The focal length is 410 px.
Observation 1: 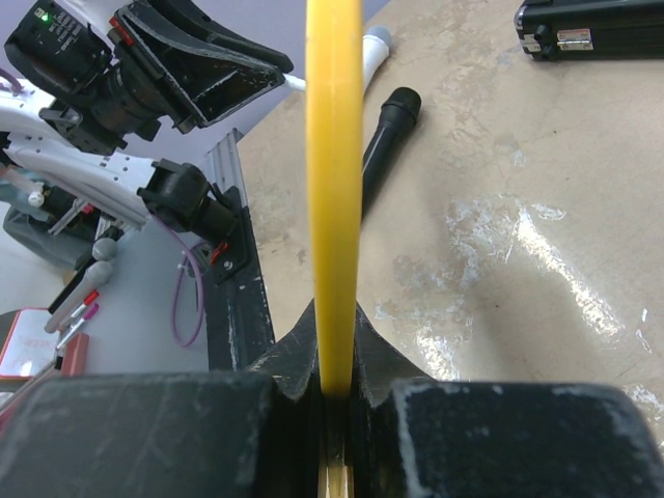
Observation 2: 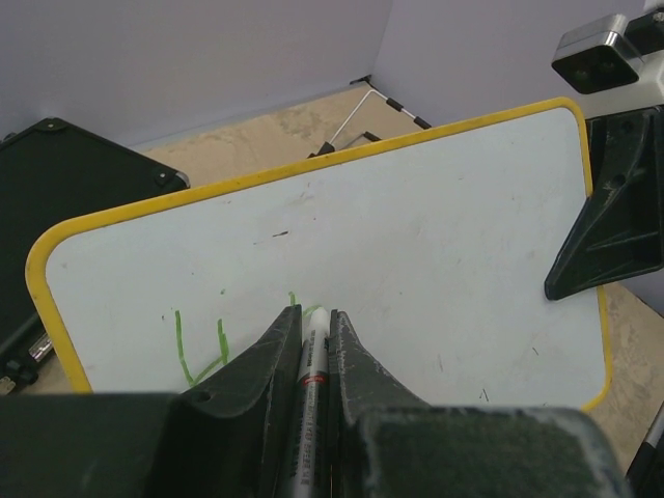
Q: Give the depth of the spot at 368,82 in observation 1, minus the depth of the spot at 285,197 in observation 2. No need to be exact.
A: 456 millimeters.
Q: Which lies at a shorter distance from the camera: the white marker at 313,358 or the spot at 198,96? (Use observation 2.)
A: The white marker at 313,358.
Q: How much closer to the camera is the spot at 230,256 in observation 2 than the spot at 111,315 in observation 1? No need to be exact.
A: 635 millimeters.
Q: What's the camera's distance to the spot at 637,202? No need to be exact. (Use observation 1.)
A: 326 millimeters.
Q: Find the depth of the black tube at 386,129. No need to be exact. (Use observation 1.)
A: 504 millimeters.
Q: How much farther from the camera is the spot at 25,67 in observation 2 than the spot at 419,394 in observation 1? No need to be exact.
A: 415 millimeters.
